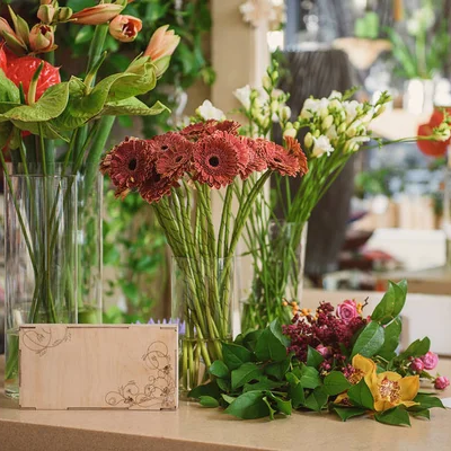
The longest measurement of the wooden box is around 0.20 m.
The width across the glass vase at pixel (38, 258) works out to 0.10 m.
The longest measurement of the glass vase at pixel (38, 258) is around 0.31 m.
